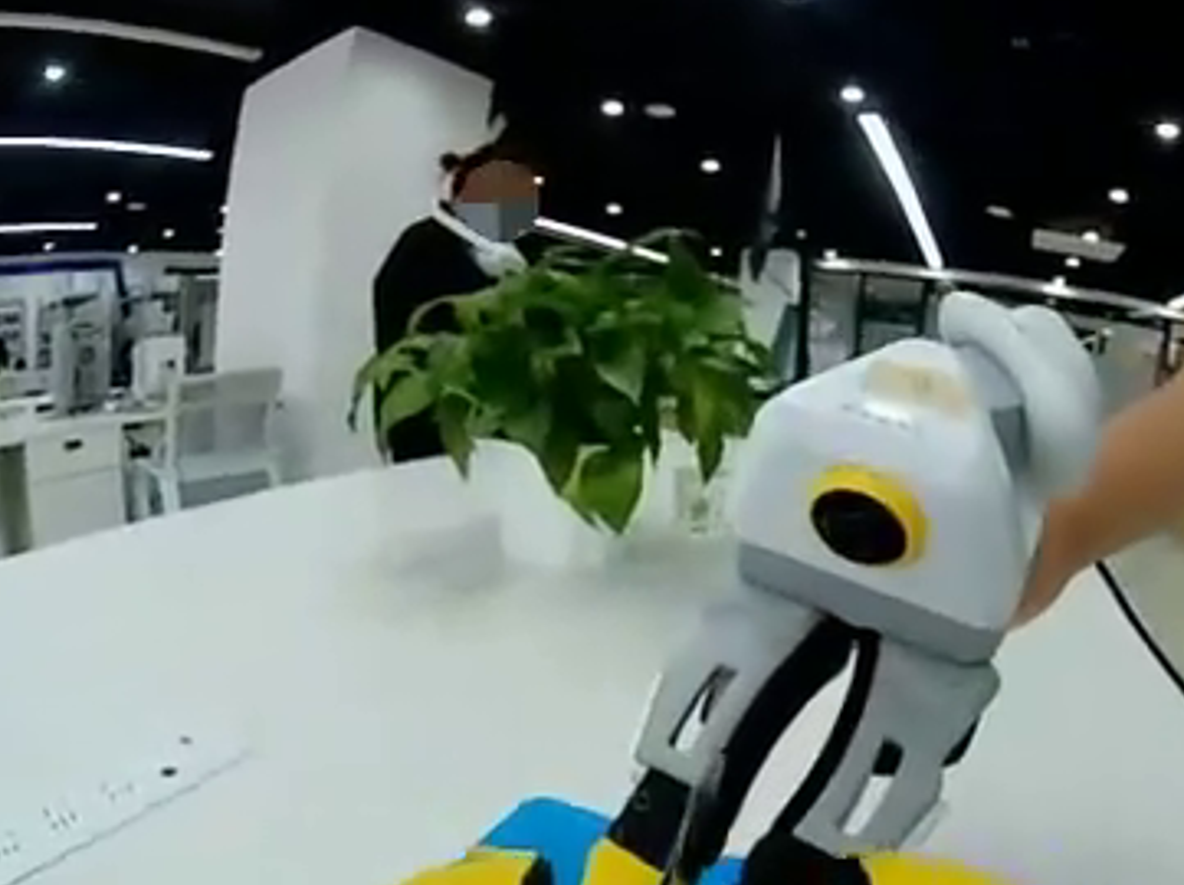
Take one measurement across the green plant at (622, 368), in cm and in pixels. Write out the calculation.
True span ≈ 31.3 cm
Endpoints: (450, 455), (740, 310)
Apparent span = √((740 − 450)² + (455 − 310)²) = 324 px
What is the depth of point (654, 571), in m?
0.70
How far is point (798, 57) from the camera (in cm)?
317.4
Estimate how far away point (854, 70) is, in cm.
324.8
